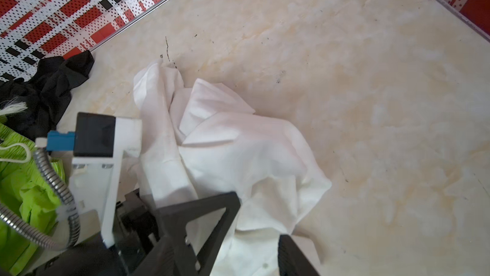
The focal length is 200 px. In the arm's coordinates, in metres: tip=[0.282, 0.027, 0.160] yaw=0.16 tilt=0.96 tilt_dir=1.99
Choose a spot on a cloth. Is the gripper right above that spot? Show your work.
Cloth: pixel (231, 150)
Spot straight below the gripper: (263, 243)
Gap right in the picture: about -0.009 m
Gap up in the picture: about 0.063 m
Picture right, in the arm's axes = (cos(yaw), sin(yaw)) = (cos(0.16), sin(0.16)) = (0.987, 0.159)
Picture up, in the arm's axes = (-sin(yaw), cos(yaw)) = (-0.159, 0.987)
Move = gap right * picture right + gap up * picture up = -0.009 * (0.987, 0.159) + 0.063 * (-0.159, 0.987) = (-0.019, 0.061) m
Goal = tip + move = (0.282, 0.027) + (-0.019, 0.061) = (0.263, 0.088) m
Distance to move = sqrt((-0.019)^2 + 0.061^2) = 0.064 m
Lined up (within 0.02 m)? 0.064 >= 0.02, so no
